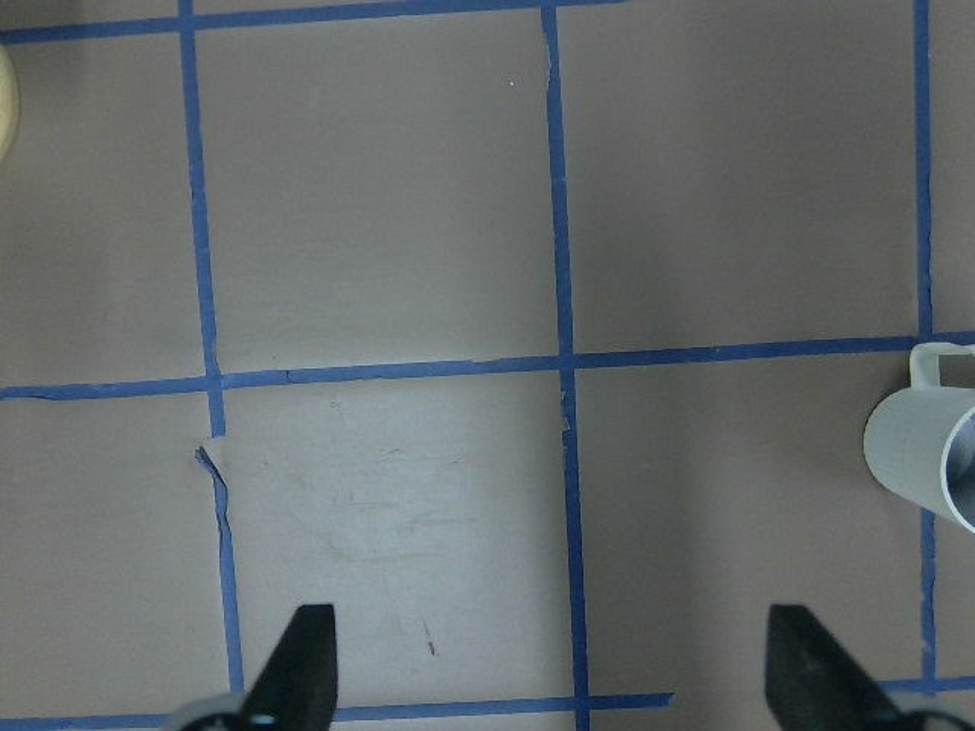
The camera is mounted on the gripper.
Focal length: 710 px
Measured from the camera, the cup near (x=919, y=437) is 0.41 m away.
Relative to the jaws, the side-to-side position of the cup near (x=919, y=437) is 0.23 m right.
